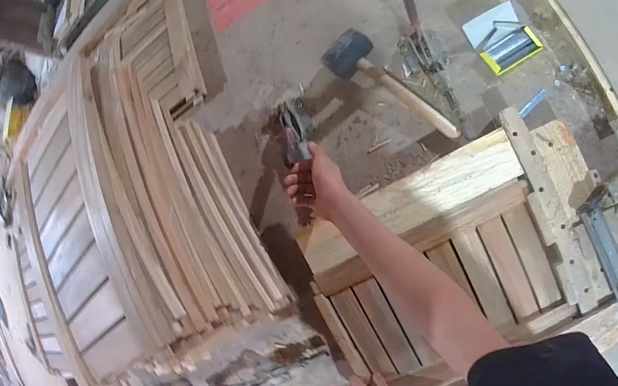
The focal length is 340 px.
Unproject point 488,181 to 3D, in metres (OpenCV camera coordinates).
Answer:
(0.304, -0.024, 0.526)

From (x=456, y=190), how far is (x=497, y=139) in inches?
4.68

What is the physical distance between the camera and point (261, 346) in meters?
0.739

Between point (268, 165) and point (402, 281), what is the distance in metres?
0.444

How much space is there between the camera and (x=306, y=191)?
0.570m

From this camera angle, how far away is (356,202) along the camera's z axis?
45.9 cm

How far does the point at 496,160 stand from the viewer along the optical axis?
20.59 inches

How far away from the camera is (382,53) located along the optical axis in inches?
25.02

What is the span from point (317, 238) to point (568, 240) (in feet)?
1.526

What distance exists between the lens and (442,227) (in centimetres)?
56.2

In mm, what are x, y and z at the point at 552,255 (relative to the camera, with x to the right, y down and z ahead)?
(427, 104, 487)

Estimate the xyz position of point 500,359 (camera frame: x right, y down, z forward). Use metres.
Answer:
(0.166, 0.149, 0.243)

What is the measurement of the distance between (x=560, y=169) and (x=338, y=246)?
0.431m

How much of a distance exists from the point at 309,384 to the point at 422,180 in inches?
20.39

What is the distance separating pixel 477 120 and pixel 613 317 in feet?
1.552

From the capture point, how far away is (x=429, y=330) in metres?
0.340

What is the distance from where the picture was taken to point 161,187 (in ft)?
1.525

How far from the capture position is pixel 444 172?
0.554 meters
